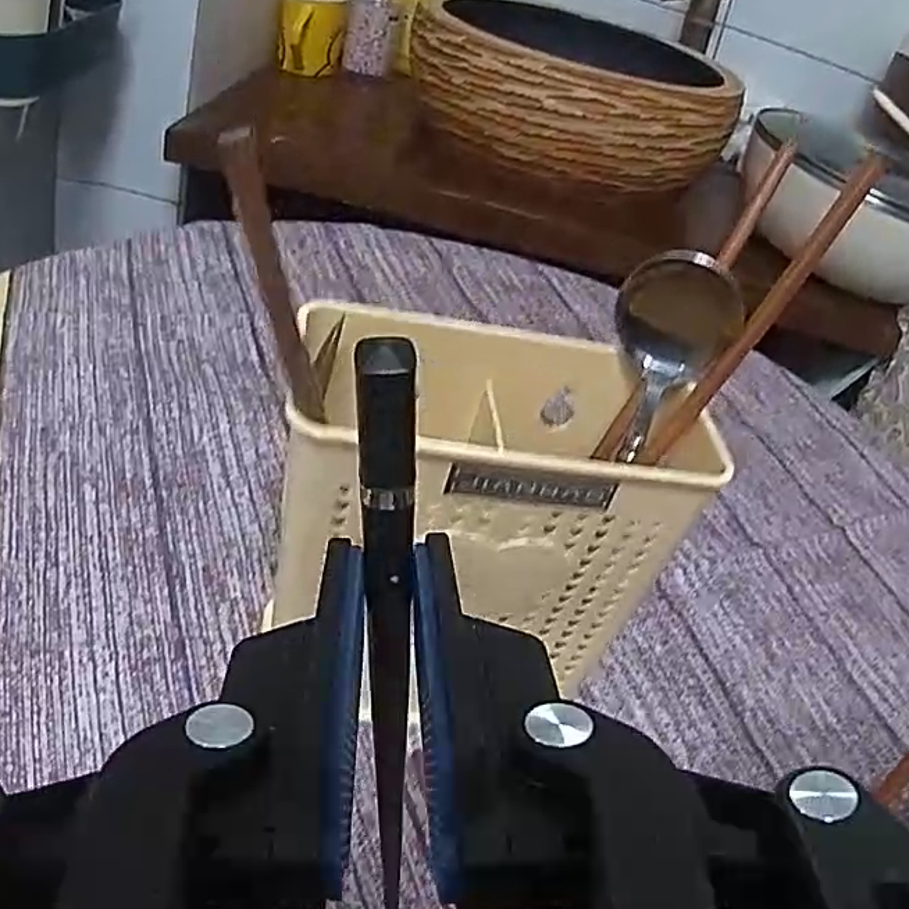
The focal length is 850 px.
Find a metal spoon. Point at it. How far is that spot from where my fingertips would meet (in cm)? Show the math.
Where the fingertips would meet: at (387, 567), depth: about 13.1 cm
Metal spoon: at (676, 312), depth: about 27.9 cm
Ahead = object depth - fingertip depth = 27.9 - 13.1 = 14.8 cm
Right of the fingertips: about 9.8 cm
Down from the fingertips: about -4.6 cm
Straight-line distance = sqrt(ahead^2 + right^2 + down^2) = sqrt(14.8^2 + 9.8^2 + (-4.6)^2) = 18.3 cm
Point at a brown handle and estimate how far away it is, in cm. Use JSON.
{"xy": [243, 161], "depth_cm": 19.6}
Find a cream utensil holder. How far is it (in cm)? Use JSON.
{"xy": [560, 538], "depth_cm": 26.3}
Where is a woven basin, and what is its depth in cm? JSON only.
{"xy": [552, 92], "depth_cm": 76.7}
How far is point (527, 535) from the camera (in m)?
0.262
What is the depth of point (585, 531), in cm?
26.3
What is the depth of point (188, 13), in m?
0.832
